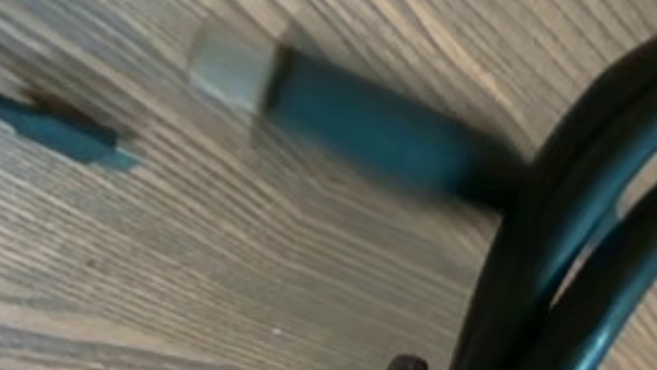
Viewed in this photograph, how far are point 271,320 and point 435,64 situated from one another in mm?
128

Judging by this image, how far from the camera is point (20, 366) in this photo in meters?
0.301

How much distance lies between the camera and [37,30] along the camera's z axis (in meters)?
0.245

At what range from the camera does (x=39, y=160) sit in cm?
26.6

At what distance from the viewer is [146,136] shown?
27.7 centimetres

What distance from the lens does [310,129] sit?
30.4 centimetres

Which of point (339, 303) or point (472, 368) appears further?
point (339, 303)

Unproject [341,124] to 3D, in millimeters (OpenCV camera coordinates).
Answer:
(6, -24, 308)

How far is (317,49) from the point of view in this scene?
0.288 metres

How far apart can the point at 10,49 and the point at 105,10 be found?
28mm

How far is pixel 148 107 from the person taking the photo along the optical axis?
272 mm

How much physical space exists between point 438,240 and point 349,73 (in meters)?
0.105

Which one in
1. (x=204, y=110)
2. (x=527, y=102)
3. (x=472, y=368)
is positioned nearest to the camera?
(x=472, y=368)

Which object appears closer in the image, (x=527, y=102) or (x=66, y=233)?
(x=66, y=233)

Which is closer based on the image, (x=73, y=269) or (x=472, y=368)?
(x=472, y=368)

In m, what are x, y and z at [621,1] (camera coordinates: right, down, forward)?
(0.136, -0.085, 0.344)

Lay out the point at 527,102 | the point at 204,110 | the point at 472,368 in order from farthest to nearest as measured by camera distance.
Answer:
the point at 527,102 → the point at 204,110 → the point at 472,368

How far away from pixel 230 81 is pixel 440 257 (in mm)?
145

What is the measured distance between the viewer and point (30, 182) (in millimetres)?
268

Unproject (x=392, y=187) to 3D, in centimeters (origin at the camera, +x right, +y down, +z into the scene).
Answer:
(2.8, 0.1, 33.7)

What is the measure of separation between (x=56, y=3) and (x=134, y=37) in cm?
2.5

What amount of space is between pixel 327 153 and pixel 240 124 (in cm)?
4.0

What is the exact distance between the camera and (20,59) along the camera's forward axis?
0.811 feet
